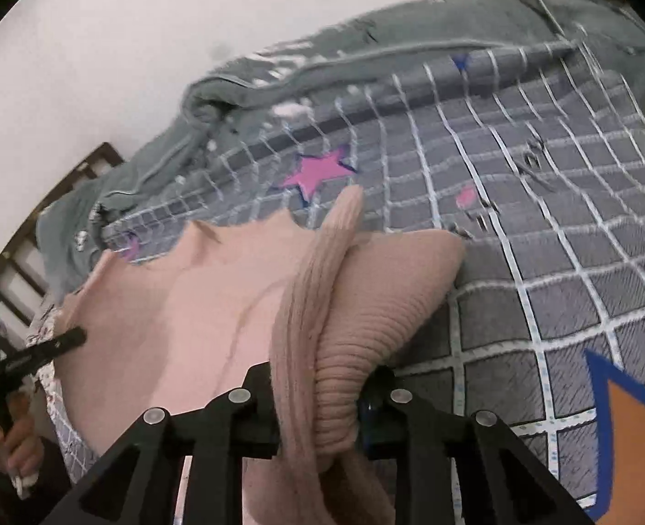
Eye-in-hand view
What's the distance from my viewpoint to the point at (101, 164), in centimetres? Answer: Approximately 93.7cm.
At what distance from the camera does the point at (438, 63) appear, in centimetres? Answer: It's 26.1cm away.
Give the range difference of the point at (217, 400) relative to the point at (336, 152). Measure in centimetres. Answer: About -29.0cm.
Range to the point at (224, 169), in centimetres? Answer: 44.0cm.
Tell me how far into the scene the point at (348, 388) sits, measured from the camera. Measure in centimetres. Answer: Close to 8.5cm.
